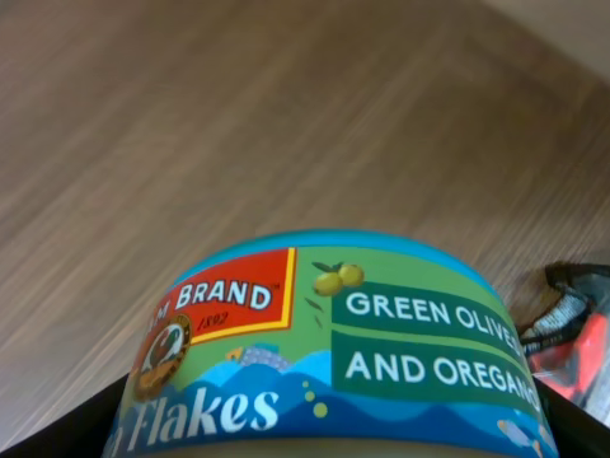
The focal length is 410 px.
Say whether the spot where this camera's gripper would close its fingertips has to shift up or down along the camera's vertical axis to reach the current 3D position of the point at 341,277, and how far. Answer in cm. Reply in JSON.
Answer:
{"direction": "up", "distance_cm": 2.7}

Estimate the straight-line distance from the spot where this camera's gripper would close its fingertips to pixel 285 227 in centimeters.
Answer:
19.2

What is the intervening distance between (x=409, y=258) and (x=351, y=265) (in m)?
0.011

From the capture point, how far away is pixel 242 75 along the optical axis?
0.309 metres

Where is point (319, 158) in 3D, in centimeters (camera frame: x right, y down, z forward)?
(1.1, -5.0, 29.3)

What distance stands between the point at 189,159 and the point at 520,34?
0.272 metres

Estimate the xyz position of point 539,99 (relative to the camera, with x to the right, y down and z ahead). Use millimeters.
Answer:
(178, -98, 300)

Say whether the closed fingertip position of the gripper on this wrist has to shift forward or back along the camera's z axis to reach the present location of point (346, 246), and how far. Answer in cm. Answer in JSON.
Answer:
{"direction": "back", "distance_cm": 2.3}

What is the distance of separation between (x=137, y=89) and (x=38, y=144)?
3.06 inches

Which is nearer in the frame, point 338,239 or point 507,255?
point 338,239

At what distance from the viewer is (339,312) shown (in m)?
0.061

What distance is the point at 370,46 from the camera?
0.313 metres

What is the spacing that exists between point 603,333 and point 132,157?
32.6 cm

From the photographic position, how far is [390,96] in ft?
0.994

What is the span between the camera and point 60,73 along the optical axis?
12.28 inches

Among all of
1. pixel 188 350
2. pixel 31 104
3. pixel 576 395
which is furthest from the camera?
pixel 31 104

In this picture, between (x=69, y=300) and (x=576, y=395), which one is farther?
(x=69, y=300)

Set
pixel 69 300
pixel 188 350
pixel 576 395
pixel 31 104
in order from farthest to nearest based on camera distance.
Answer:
pixel 31 104 > pixel 69 300 > pixel 576 395 > pixel 188 350

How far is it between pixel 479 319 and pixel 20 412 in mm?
295

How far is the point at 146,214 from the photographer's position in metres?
0.287

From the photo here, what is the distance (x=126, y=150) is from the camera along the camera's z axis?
0.298 m

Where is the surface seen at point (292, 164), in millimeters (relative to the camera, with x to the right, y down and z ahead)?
(-8, -45, 292)

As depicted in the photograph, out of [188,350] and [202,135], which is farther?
[202,135]

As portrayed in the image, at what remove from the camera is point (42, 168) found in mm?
296

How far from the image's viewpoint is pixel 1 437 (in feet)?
0.846

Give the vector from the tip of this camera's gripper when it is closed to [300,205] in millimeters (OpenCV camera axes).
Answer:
(-9, -51, 191)

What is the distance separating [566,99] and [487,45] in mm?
73
